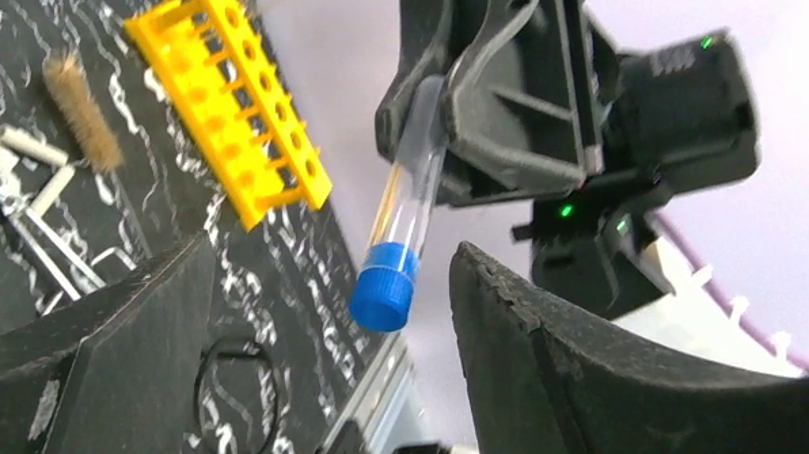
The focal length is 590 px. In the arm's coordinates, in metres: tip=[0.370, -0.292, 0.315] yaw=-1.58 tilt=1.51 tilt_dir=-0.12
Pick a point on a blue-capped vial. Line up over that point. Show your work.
Blue-capped vial: at (387, 277)
Where the gripper would land: (326, 251)
Gap right in the image ≈ -0.014 m, ignoring height (the point only appears right of the landing spot because of the viewpoint)
Gap up in the image ≈ -0.017 m
Image right, in the arm's axes = (cos(yaw), sin(yaw)) = (cos(-1.58), sin(-1.58)) = (-0.009, -1.000)
Image up, in the arm's axes = (-sin(yaw), cos(yaw)) = (1.000, -0.009)
Move = gap right · image right + gap up · image up = -0.014 · (-0.009, -1.000) + (-0.017) · (1.000, -0.009) = (-0.017, 0.014) m
New position = tip + move = (0.370, -0.292) + (-0.017, 0.014) = (0.353, -0.278) m
Length of the move = √((-0.017)² + 0.014²) = 0.022 m
Lined up before moving (within 0.02 m)? 0.022 ≥ 0.02, so no
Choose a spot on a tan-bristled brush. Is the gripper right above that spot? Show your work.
Tan-bristled brush: at (64, 77)
Where the gripper would land: (326, 251)
Gap right in the image ≈ 0.063 m, ignoring height (the point only appears left of the landing spot because of the viewpoint)
Gap up in the image ≈ 0.230 m
Image right, in the arm's axes = (cos(yaw), sin(yaw)) = (cos(-1.58), sin(-1.58)) = (-0.009, -1.000)
Image up, in the arm's axes = (-sin(yaw), cos(yaw)) = (1.000, -0.009)
Move = gap right · image right + gap up · image up = 0.063 · (-0.009, -1.000) + 0.230 · (1.000, -0.009) = (0.229, -0.065) m
New position = tip + move = (0.370, -0.292) + (0.229, -0.065) = (0.599, -0.357) m
Length of the move = √(0.229² + (-0.065)²) = 0.238 m
Lined up (within 0.02 m)? 0.238 ≥ 0.02, so no
